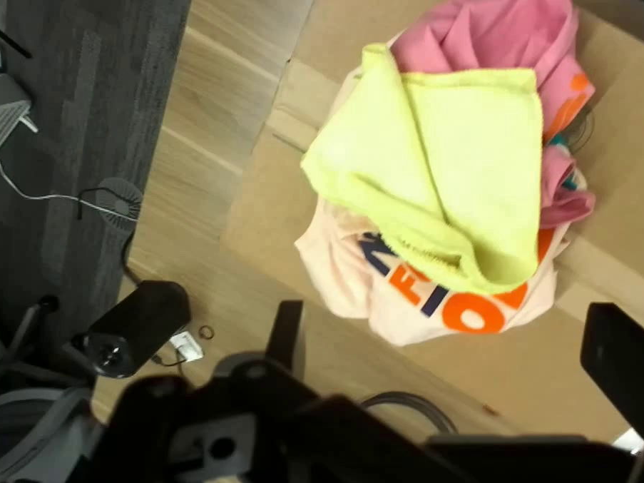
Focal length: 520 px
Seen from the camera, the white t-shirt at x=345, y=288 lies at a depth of 52.8 cm.
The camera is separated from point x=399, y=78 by 36.6 cm.
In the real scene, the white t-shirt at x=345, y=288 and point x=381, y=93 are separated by 22.1 cm, point to point.
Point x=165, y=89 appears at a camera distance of 168.9 cm.
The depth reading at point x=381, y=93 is 37.0 cm.
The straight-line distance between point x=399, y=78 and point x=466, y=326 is 22.1 cm.
